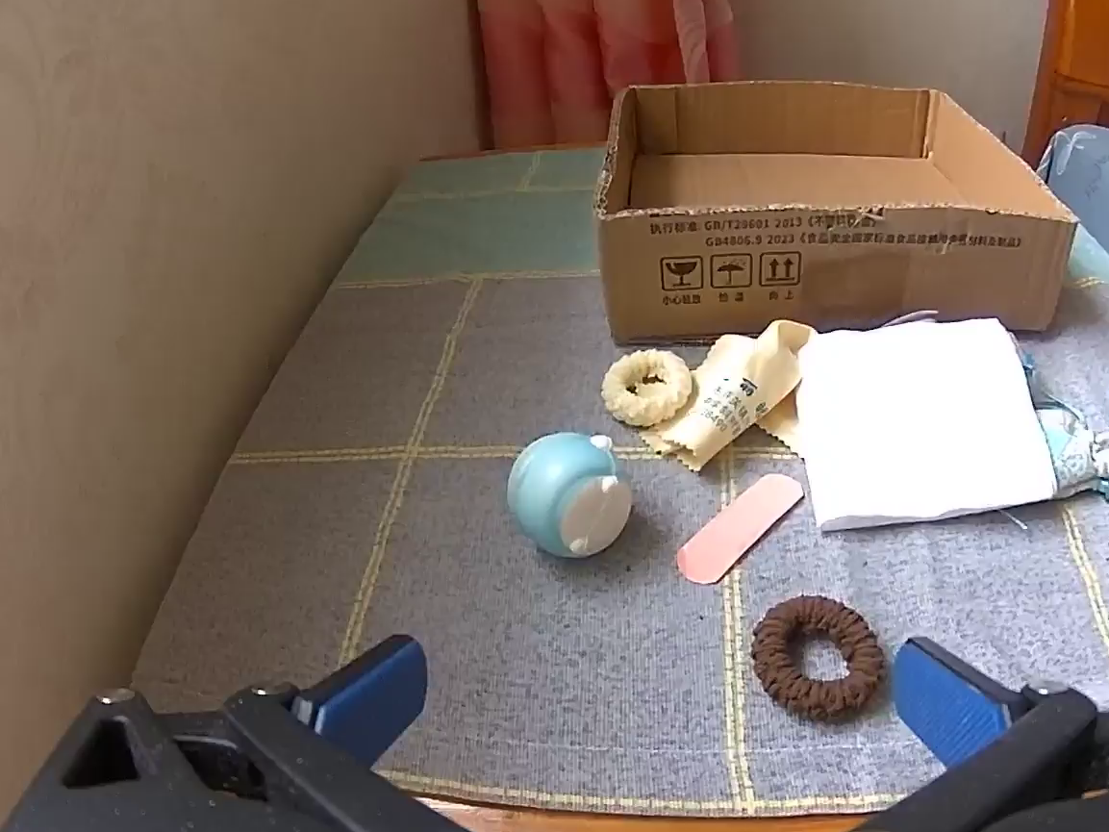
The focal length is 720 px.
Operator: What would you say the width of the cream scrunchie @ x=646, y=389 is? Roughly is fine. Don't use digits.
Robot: four centimetres
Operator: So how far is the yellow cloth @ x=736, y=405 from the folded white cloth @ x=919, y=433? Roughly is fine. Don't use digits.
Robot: eight centimetres
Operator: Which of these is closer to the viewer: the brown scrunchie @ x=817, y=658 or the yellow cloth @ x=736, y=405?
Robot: the brown scrunchie
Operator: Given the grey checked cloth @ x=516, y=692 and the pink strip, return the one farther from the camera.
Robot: the pink strip
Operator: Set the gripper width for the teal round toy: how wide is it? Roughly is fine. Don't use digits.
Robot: four centimetres
